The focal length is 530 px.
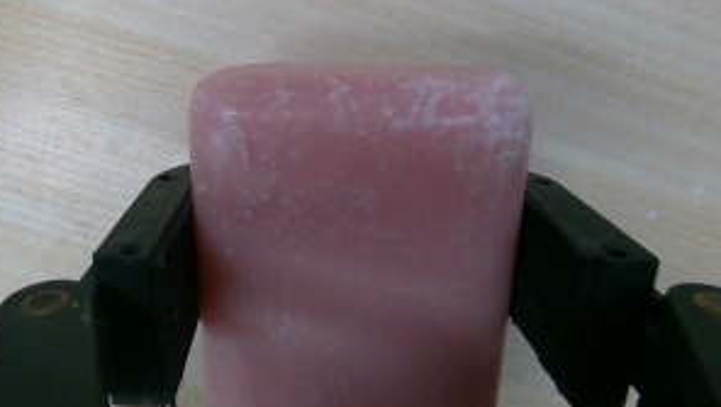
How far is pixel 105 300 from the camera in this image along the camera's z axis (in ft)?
0.216

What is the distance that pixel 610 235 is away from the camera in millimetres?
76

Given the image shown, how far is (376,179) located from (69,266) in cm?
9.4

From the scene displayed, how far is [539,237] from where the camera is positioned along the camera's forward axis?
0.083 metres

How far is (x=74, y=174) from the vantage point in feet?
0.386

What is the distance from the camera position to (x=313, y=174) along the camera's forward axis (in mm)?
69

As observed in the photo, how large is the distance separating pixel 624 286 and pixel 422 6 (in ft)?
0.216

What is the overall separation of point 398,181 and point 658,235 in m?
0.081

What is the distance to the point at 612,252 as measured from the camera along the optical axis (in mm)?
73

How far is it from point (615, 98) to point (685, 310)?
0.058 metres

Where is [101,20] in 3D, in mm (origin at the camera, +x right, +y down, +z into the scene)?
(-57, -40, 108)

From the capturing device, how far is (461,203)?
0.071 metres

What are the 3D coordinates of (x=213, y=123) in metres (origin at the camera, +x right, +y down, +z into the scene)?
(-0.019, -0.011, 0.067)

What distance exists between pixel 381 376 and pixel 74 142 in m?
0.088

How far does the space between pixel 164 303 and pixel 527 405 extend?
0.101 metres

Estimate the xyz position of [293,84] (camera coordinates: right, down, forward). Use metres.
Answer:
(-0.009, -0.015, 0.067)

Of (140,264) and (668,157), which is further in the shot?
(668,157)

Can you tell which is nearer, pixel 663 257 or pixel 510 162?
pixel 510 162

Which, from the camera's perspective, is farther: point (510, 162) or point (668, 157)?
point (668, 157)

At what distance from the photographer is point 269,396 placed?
77 mm

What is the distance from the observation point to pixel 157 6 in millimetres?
107
